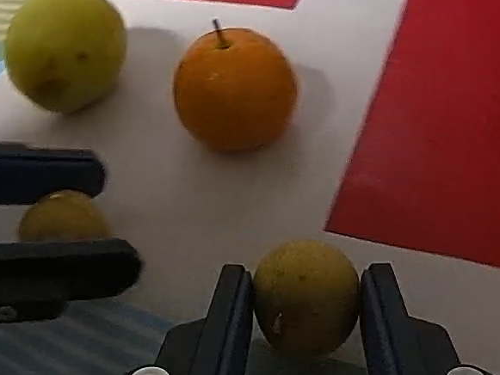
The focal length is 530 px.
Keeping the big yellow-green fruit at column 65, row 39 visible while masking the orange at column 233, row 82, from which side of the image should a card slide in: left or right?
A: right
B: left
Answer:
A
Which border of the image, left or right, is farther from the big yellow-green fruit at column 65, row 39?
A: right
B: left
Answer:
A
